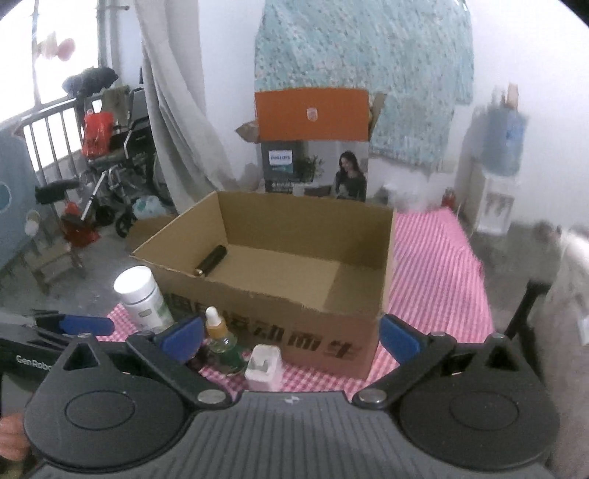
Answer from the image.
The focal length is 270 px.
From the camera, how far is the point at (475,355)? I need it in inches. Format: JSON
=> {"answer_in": 2.7}
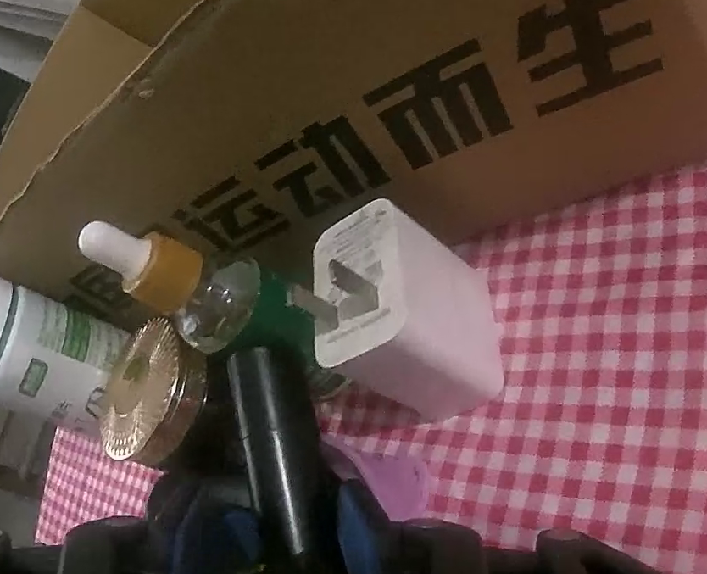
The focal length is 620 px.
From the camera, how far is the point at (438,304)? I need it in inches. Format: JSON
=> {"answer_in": 6.2}
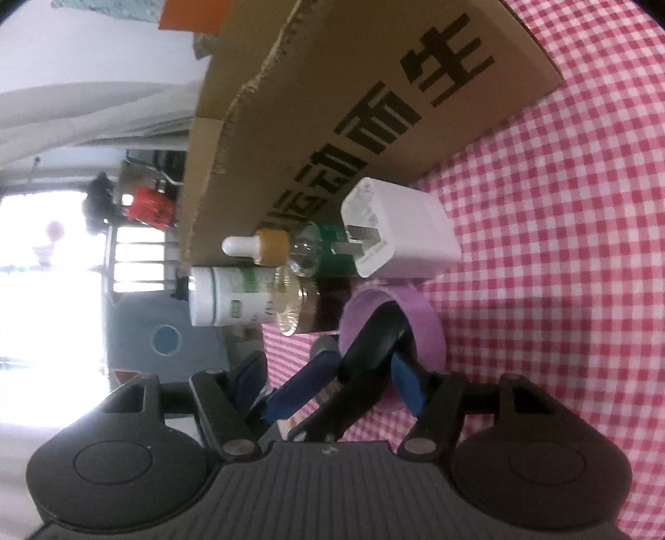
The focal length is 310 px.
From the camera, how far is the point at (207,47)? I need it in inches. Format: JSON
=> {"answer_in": 28.5}
